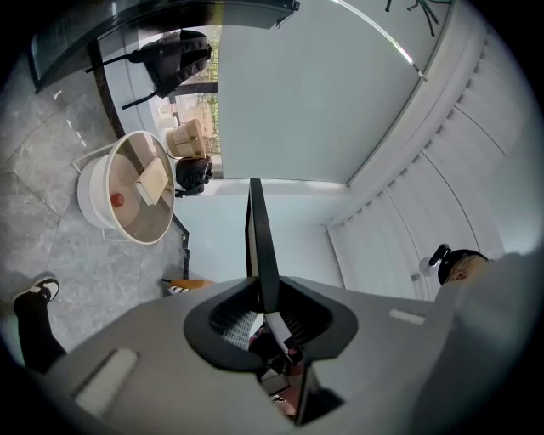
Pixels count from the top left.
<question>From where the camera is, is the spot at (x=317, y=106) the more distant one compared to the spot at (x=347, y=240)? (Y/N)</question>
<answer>N</answer>
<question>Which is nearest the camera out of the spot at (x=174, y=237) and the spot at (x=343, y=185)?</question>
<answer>spot at (x=174, y=237)</answer>
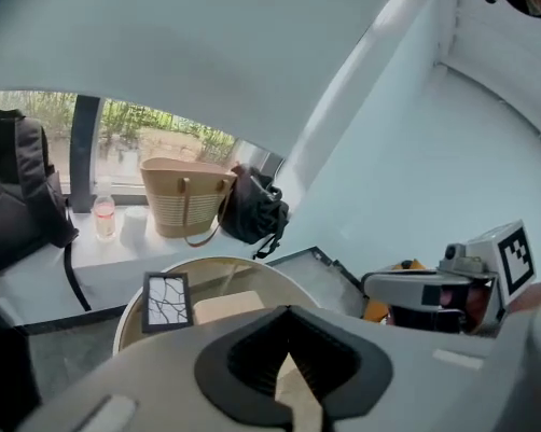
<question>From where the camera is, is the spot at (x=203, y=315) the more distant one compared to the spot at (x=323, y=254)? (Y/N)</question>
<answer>N</answer>
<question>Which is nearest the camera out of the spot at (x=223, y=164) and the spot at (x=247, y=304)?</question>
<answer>spot at (x=247, y=304)</answer>
